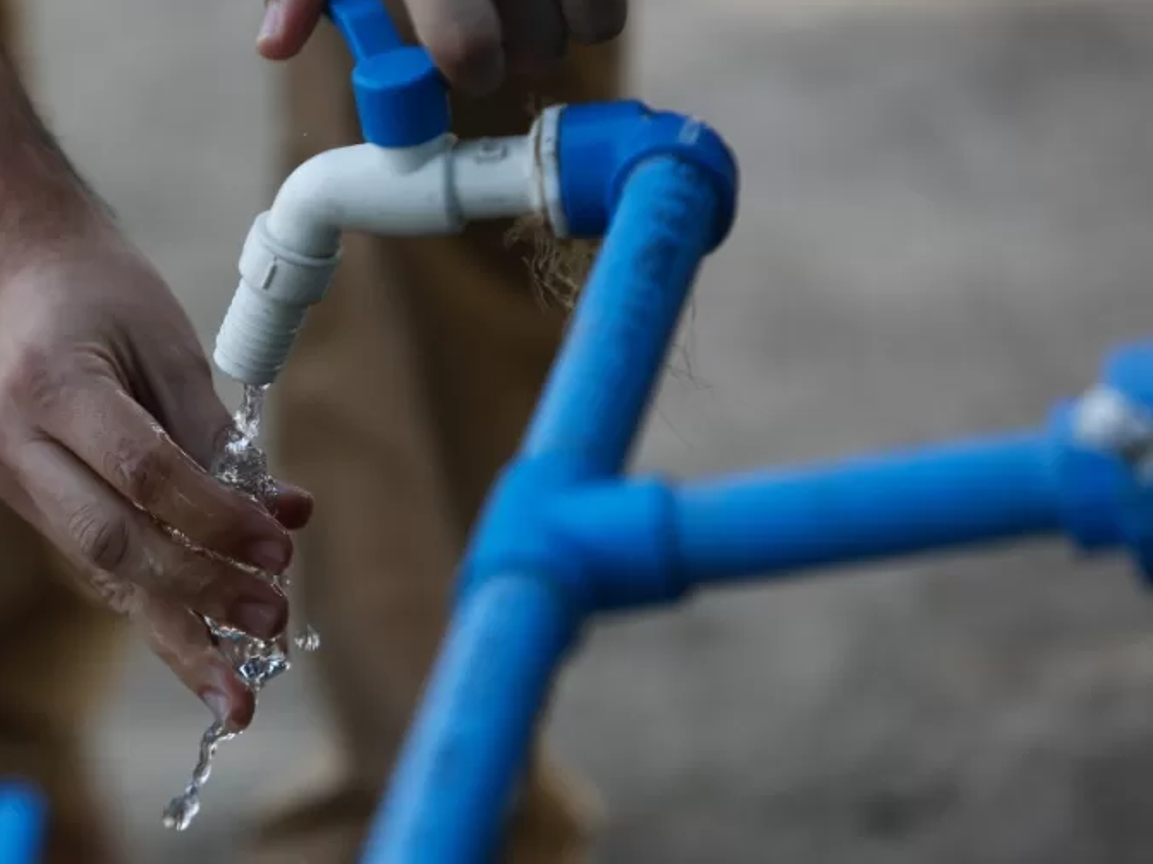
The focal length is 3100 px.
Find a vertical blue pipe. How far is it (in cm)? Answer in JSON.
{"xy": [535, 605], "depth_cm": 68.4}
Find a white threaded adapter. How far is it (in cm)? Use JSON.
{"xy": [268, 306], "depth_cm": 86.8}
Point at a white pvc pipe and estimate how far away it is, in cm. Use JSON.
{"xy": [368, 208], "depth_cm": 86.1}
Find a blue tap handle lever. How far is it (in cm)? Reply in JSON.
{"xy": [387, 71], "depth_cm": 84.5}
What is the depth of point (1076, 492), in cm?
66.6
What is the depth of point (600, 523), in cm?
69.0
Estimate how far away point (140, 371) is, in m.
0.919
